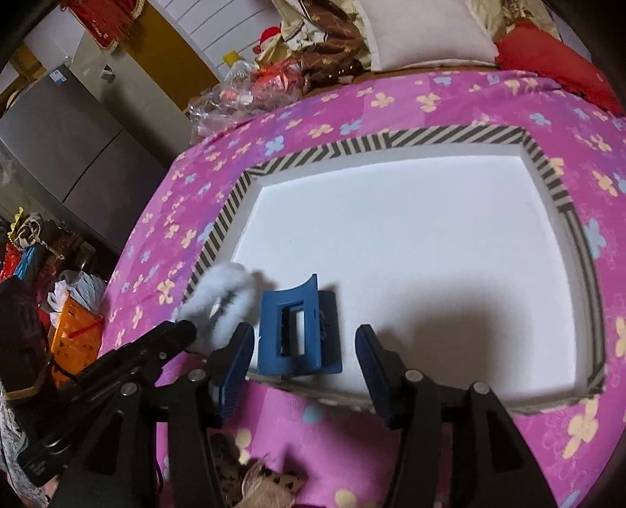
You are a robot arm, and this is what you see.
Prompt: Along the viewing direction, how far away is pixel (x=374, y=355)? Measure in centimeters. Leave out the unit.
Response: 9.1

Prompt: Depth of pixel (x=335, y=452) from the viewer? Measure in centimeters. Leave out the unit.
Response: 12.0

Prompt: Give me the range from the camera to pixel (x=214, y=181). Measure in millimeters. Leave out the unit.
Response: 433

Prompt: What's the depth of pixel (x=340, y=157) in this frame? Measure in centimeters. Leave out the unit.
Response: 23.4

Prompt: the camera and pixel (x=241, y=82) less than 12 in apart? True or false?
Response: false

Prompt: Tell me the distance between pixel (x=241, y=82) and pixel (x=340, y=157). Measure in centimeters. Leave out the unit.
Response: 70.2

